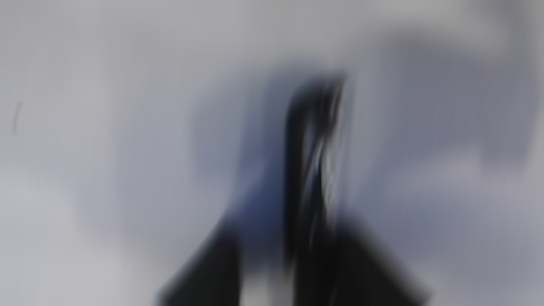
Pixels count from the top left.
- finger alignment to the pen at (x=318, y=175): Right by 0.8 cm; up by 2.4 cm.
